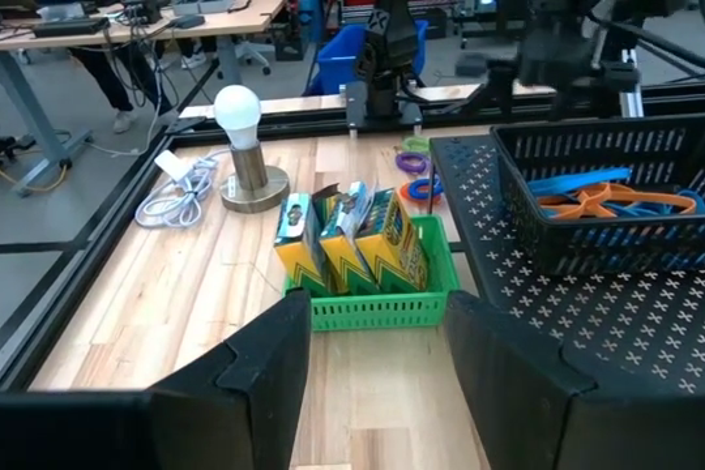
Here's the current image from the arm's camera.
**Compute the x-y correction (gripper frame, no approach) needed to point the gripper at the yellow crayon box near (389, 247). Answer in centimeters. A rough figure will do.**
3 centimeters to the right / 8 centimeters down

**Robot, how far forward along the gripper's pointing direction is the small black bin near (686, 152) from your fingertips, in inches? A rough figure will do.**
~8 inches

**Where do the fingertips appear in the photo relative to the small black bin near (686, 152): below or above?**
below

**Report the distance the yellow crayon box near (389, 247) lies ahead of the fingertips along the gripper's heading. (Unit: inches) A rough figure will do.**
~10 inches

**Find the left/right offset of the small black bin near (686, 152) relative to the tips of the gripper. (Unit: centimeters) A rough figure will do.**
23 centimeters to the right

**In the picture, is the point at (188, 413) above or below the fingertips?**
below

